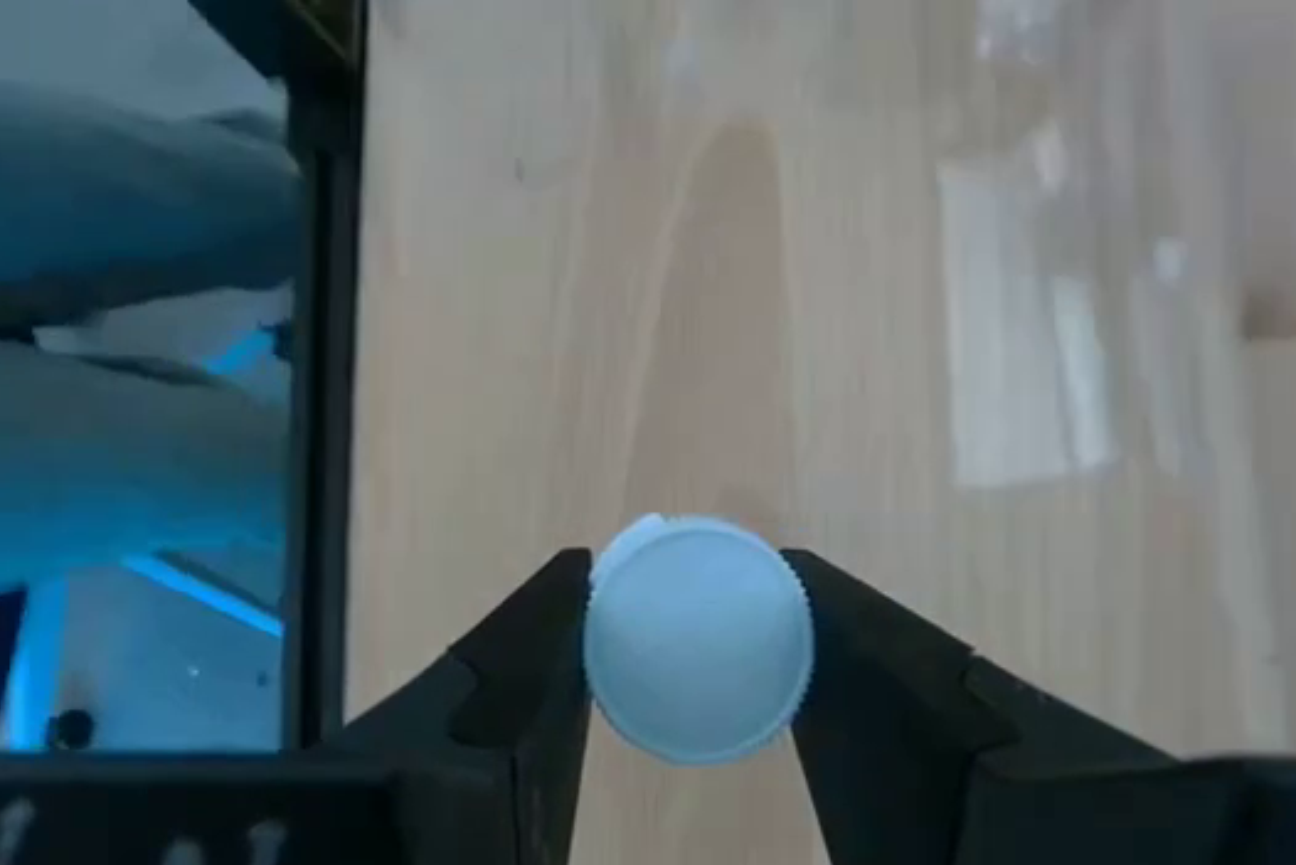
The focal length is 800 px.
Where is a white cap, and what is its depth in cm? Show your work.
Pixel: (700, 617)
Edge pixels: (698, 518), (698, 765)
Size in pixels = 765 - 518 = 247 px
Physical size ≈ 2.6 cm
Depth = focal length × physical size / size in pixels = 800 × 2.6 / 247 = 8.4 cm
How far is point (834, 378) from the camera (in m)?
0.172
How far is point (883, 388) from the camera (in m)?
0.170
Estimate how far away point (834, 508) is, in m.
0.169
